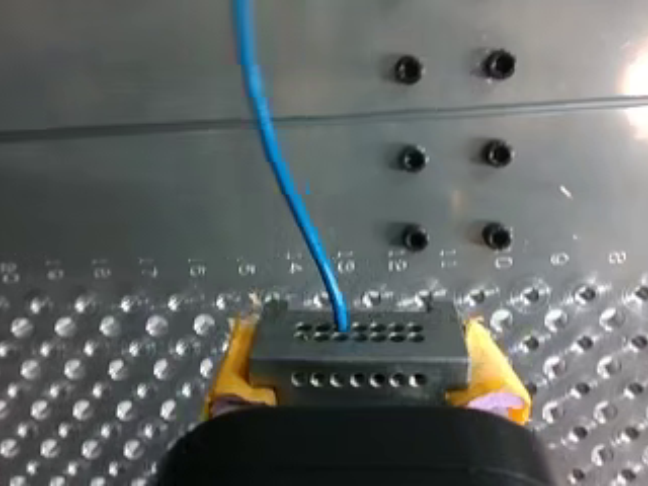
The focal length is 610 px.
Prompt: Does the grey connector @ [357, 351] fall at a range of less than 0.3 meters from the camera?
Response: Yes.

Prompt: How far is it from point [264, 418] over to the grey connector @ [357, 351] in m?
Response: Approximately 0.037 meters.

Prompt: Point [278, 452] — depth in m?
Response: Approximately 0.082 meters.

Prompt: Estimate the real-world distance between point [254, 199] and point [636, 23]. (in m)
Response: Approximately 0.145 meters.

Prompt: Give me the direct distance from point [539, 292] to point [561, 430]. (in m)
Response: Approximately 0.061 meters.

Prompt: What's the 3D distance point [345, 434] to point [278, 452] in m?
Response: Approximately 0.010 meters.

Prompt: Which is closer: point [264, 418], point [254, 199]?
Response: Point [264, 418].

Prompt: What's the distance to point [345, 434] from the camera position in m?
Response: Approximately 0.084 meters.

